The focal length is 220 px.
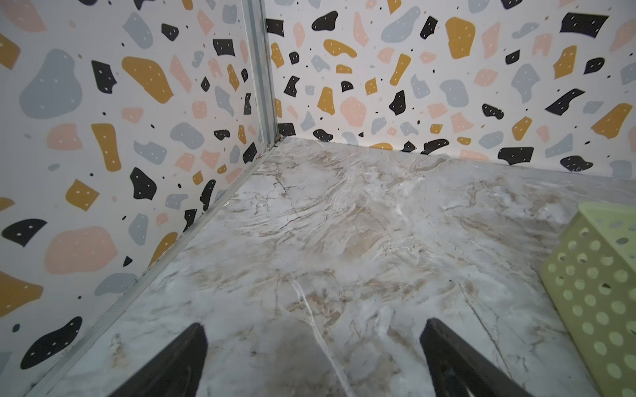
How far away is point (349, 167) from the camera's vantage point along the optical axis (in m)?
0.42

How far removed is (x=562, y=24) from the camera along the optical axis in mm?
332

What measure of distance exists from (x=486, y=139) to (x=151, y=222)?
0.61 m

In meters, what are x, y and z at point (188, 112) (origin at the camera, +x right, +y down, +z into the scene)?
(-0.196, -0.138, 0.346)

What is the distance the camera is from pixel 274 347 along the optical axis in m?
0.20

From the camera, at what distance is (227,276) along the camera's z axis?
0.25 metres

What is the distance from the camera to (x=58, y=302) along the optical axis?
9.14 inches

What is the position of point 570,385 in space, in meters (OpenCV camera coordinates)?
(0.202, 0.130, 0.173)

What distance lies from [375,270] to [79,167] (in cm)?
33.4

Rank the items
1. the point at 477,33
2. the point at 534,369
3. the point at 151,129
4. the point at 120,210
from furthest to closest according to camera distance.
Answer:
the point at 477,33 > the point at 151,129 > the point at 120,210 > the point at 534,369

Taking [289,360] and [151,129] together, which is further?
[151,129]

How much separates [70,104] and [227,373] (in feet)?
0.92

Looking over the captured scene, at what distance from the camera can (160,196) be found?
12.84 inches

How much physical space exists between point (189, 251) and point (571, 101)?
2.106ft

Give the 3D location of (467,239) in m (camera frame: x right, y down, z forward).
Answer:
(0.199, 0.038, 0.287)

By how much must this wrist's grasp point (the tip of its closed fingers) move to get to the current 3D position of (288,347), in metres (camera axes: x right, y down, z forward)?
(-0.022, 0.066, 0.104)

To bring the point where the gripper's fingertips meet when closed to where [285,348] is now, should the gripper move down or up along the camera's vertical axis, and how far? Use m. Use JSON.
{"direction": "down", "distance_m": 0.066}

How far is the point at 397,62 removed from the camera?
41.8 cm

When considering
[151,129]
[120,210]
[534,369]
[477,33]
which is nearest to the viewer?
[534,369]

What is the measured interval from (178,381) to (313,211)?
0.27 meters

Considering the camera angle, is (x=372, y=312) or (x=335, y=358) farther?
(x=372, y=312)

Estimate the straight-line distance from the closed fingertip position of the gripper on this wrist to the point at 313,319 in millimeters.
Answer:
132

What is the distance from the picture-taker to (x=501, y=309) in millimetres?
219

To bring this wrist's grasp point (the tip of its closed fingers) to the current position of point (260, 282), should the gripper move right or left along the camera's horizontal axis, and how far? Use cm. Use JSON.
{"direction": "left", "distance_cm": 5.9}

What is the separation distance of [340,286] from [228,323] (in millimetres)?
117

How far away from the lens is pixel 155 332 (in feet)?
0.69

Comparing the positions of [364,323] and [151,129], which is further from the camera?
[151,129]
